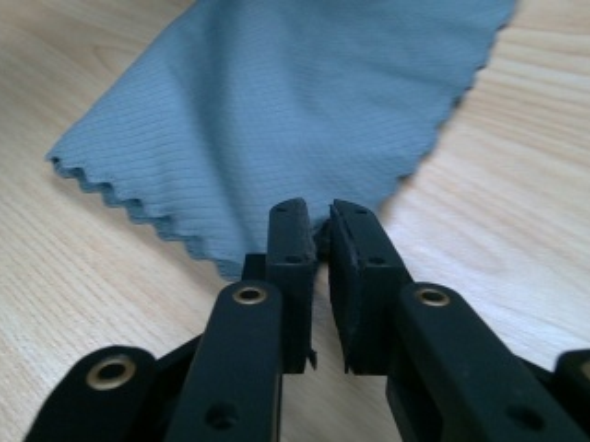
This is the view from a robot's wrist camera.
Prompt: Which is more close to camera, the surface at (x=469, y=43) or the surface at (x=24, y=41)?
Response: The surface at (x=469, y=43)

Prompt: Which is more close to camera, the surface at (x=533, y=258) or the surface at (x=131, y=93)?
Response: The surface at (x=533, y=258)

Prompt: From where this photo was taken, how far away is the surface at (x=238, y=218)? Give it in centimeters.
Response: 10.9 centimetres

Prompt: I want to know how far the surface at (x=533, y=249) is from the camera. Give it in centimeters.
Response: 11.9 centimetres

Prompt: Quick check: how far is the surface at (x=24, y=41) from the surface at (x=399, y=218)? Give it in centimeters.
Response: 21.0 centimetres

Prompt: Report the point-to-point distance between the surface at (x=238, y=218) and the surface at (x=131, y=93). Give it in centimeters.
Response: 7.5 centimetres

